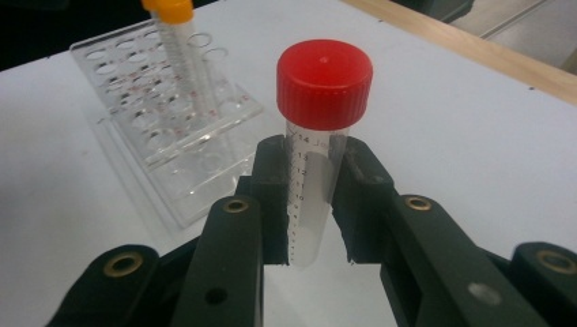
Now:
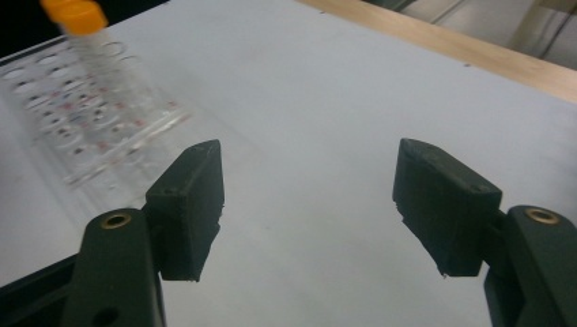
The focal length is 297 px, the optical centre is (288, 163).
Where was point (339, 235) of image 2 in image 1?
hidden
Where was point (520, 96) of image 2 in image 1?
out of view
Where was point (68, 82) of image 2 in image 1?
[145, 67]
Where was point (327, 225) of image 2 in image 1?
hidden
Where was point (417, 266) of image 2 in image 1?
hidden
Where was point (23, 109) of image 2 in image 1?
[104, 89]
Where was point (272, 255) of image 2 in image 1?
[323, 258]
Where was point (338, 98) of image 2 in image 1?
[394, 109]
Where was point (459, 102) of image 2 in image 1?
[522, 126]
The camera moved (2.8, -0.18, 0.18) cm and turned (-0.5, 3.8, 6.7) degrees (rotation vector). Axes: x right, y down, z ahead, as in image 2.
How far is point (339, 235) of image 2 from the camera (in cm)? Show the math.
Same point in image 1: hidden, so can't triangulate
Depth by eye: about 20.7 cm
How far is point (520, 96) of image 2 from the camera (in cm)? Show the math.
Same point in image 1: out of view, so can't triangulate
Depth by eye: about 29.1 cm
